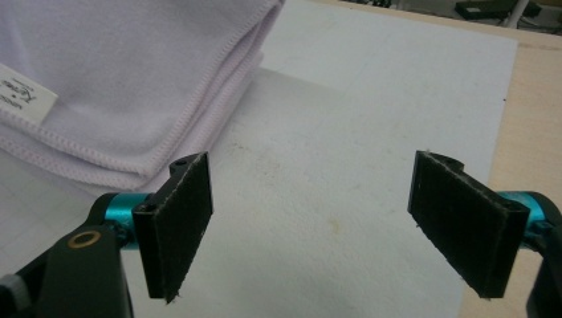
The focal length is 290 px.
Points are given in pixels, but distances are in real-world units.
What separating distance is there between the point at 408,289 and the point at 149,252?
0.437 ft

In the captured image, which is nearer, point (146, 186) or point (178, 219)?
point (178, 219)

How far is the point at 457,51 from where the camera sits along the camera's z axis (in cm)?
30.2

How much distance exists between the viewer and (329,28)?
35.4 cm

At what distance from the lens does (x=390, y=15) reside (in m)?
0.376

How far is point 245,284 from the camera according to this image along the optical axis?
0.501 ft

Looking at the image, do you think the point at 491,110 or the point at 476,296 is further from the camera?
the point at 491,110

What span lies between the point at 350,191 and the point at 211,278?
0.328 feet

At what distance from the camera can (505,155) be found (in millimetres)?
207

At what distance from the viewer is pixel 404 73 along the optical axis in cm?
27.9

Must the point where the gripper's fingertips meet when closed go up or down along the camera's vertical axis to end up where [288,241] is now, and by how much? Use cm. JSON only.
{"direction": "down", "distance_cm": 4.2}

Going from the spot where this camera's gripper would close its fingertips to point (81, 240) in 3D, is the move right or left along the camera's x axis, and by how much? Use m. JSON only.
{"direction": "left", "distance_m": 0.051}

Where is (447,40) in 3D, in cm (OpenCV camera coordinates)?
(18.6, -13.2, 32.0)

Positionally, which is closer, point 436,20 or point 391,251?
point 391,251

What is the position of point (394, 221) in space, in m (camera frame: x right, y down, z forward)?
(0.068, 0.038, 0.173)

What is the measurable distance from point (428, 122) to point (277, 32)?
215mm

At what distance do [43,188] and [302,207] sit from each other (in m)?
0.185

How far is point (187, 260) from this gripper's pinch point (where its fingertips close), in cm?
5.2

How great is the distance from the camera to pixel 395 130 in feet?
0.740

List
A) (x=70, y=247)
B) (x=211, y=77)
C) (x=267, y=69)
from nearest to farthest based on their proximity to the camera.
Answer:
(x=70, y=247) → (x=211, y=77) → (x=267, y=69)

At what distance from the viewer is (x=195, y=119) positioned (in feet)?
0.693

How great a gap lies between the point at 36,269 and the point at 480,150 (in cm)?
24.7

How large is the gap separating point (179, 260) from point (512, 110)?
282mm

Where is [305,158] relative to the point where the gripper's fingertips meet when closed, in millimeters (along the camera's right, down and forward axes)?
(9, -7, 99)

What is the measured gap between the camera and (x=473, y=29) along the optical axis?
0.349 metres

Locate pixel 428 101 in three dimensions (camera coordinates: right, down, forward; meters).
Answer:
(0.129, -0.050, 0.249)

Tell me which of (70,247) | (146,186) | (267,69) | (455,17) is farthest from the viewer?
(455,17)
